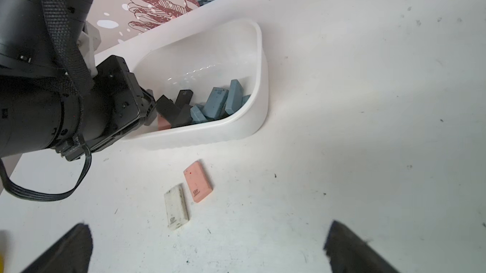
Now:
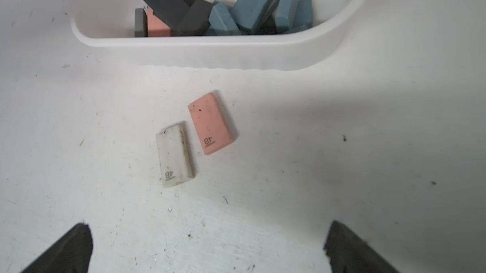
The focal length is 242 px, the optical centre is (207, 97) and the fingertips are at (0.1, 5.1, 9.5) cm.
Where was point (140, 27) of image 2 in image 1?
[153, 126]
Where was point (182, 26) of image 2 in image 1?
[176, 122]
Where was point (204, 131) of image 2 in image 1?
[193, 186]
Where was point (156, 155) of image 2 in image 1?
[164, 209]
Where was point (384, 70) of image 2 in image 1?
[293, 130]
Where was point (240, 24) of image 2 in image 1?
[207, 116]
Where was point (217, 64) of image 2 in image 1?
[198, 142]
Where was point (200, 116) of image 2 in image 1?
[191, 176]
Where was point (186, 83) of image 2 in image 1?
[182, 157]
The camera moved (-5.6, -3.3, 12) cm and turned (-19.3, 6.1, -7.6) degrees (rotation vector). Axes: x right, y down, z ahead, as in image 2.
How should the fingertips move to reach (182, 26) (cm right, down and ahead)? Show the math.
Match in image 1: (176, 122)
Lens distortion: small
With the camera's turn undone = (176, 122) rotated by (19.3, -6.1, 7.6) degrees = (150, 33)
Parallax in x = 150 - 182 = -32 px
Pixels from centre = 150 - 207 = -57 px
Depth = (focal length * move right - pixels from centre * move ahead) / parallax = (242 * (-5.6) - (-57) * 12) / (-32) = (-1355.2 - (-684)) / (-32) = -671.2 / (-32) = 21.0 cm
Right of the camera ≈ -2.1 cm
Down from the camera ≈ -5.8 cm
From the fingertips = (right, down, depth) - fingertips = (-2.1, -5.8, 21.0) - (0.1, 5.1, 9.5) = (-2.2, -10.9, 11.5) cm
If I closed now, would that point be between the fingertips? no
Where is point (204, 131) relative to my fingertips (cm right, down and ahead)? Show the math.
Match in image 1: (193, 186)
Lens distortion: small
With the camera's turn undone = (193, 186) rotated by (19.3, -6.1, 7.6) degrees = (162, 97)
Parallax in x = 162 - 204 = -42 px
Pixels from centre = 162 - 207 = -45 px
Depth = (focal length * move right - pixels from centre * move ahead) / parallax = (242 * (-5.6) - (-45) * 12) / (-42) = (-1355.2 - (-540)) / (-42) = -815.2 / (-42) = 19.4 cm
Right of the camera ≈ -0.2 cm
Down from the camera ≈ 2.5 cm
From the fingertips = (right, down, depth) - fingertips = (-0.2, 2.5, 19.4) - (0.1, 5.1, 9.5) = (-0.3, -2.6, 9.9) cm
If I closed now, would that point be between the fingertips? no
